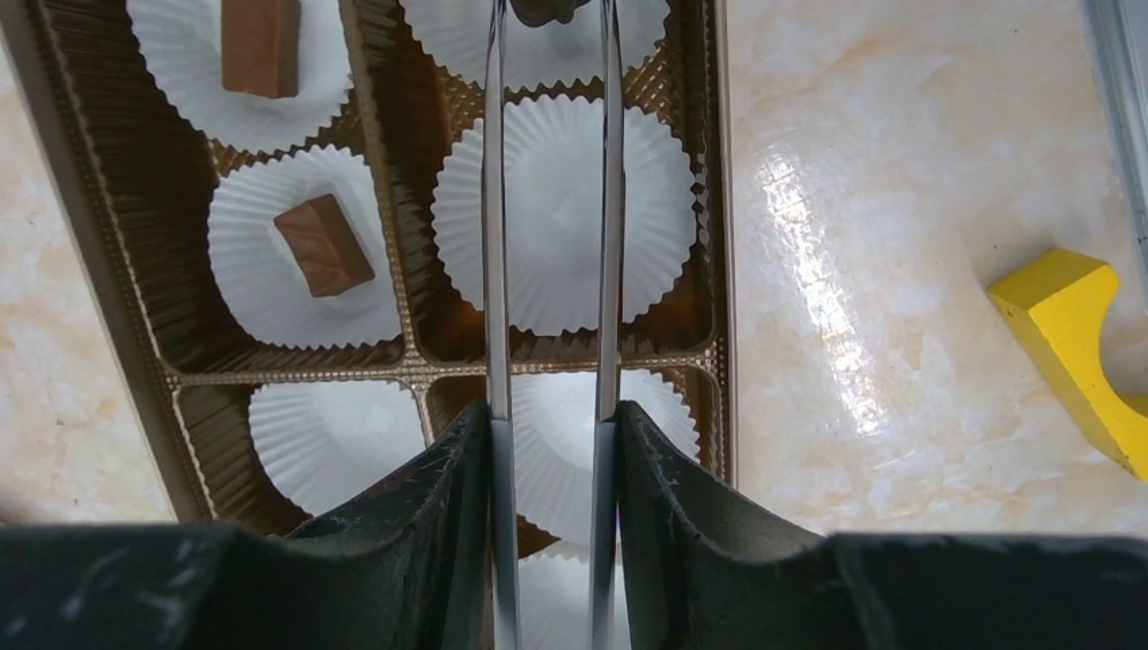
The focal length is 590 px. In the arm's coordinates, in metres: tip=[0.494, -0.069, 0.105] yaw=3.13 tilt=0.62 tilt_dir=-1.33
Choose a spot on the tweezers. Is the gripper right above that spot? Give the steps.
Tweezers: pixel (608, 405)
Where the gripper would land: (580, 366)
Gap right in the image ≈ 0.014 m
Gap up in the image ≈ 0.007 m (as if seen from straight overhead; perspective puts the point's pixel below the landing spot)
Image right, in the arm's axes = (cos(yaw), sin(yaw)) = (cos(3.13), sin(3.13)) = (-1.000, 0.012)
Image up, in the arm's axes = (-sin(yaw), cos(yaw)) = (-0.012, -1.000)
Move = gap right * image right + gap up * image up = 0.014 * (-1.000, 0.012) + 0.007 * (-0.012, -1.000) = (-0.014, -0.007) m
New position = tip + move = (0.494, -0.069) + (-0.014, -0.007) = (0.480, -0.076) m
Length of the move = sqrt((-0.014)^2 + (-0.007)^2) = 0.016 m
Lined up (within 0.02 m)? 0.016 < 0.02, so yes
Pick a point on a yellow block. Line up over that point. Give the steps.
Yellow block: pixel (1053, 297)
Where the gripper would land: (580, 366)
Gap right in the image ≈ 0.142 m
Gap up in the image ≈ 0.023 m
Image right, in the arm's axes = (cos(yaw), sin(yaw)) = (cos(3.13), sin(3.13)) = (-1.000, 0.012)
Image up, in the arm's axes = (-sin(yaw), cos(yaw)) = (-0.012, -1.000)
Move = gap right * image right + gap up * image up = 0.142 * (-1.000, 0.012) + 0.023 * (-0.012, -1.000) = (-0.142, -0.021) m
New position = tip + move = (0.494, -0.069) + (-0.142, -0.021) = (0.352, -0.090) m
Length of the move = sqrt((-0.142)^2 + (-0.021)^2) = 0.144 m
Lined up before the move (within 0.02 m)? 0.144 >= 0.02, so no
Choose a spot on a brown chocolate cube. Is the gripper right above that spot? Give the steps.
Brown chocolate cube: pixel (313, 226)
Where the gripper would land: (580, 366)
Gap right in the image ≈ -0.103 m
Gap up in the image ≈ 0.038 m
Image right, in the arm's axes = (cos(yaw), sin(yaw)) = (cos(3.13), sin(3.13)) = (-1.000, 0.012)
Image up, in the arm's axes = (-sin(yaw), cos(yaw)) = (-0.012, -1.000)
Move = gap right * image right + gap up * image up = -0.103 * (-1.000, 0.012) + 0.038 * (-0.012, -1.000) = (0.103, -0.039) m
New position = tip + move = (0.494, -0.069) + (0.103, -0.039) = (0.597, -0.108) m
Length of the move = sqrt(0.103^2 + (-0.039)^2) = 0.110 m
Lined up (within 0.02 m)? 0.110 >= 0.02, so no
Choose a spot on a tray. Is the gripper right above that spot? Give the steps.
Tray: pixel (137, 165)
Where the gripper would land: (580, 366)
Gap right in the image ≈ -0.152 m
Gap up in the image ≈ 0.059 m
Image right, in the arm's axes = (cos(yaw), sin(yaw)) = (cos(3.13), sin(3.13)) = (-1.000, 0.012)
Image up, in the arm's axes = (-sin(yaw), cos(yaw)) = (-0.012, -1.000)
Move = gap right * image right + gap up * image up = -0.152 * (-1.000, 0.012) + 0.059 * (-0.012, -1.000) = (0.151, -0.061) m
New position = tip + move = (0.494, -0.069) + (0.151, -0.061) = (0.645, -0.130) m
Length of the move = sqrt(0.151^2 + (-0.061)^2) = 0.163 m
Lined up (within 0.02 m)? 0.163 >= 0.02, so no
